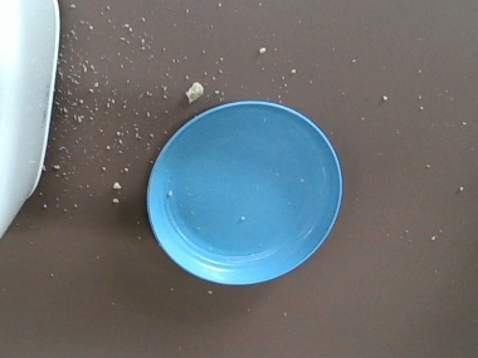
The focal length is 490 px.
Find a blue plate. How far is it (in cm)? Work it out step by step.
Pixel: (247, 186)
Edge pixels: (149, 193), (341, 193)
Span in the image = 341 − 149 = 192 px
Physical span ≈ 19.4 cm
Depth = focal length × physical span / span in the image = 490 × 19.4 / 192 = 49.5 cm
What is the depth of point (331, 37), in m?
0.46
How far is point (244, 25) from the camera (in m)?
0.45
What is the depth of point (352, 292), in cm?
57.2
